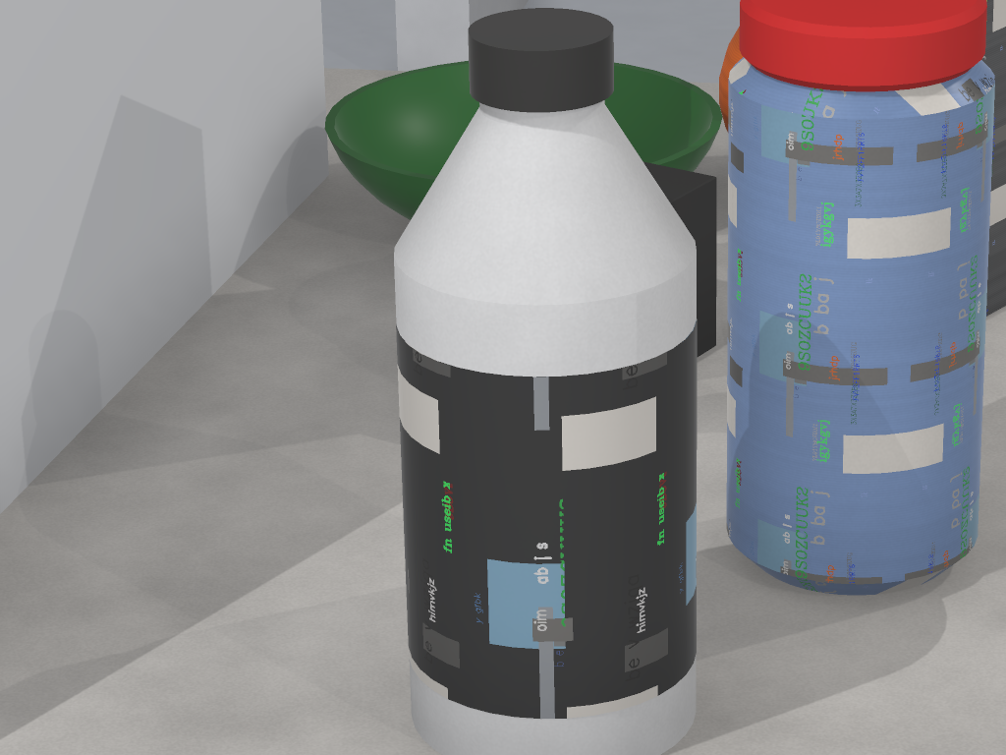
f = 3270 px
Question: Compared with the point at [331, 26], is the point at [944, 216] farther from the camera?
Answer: Nope

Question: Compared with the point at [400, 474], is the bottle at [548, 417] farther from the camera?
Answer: Nope

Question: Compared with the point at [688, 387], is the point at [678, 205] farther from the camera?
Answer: Yep

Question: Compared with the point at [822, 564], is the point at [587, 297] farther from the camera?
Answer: Nope

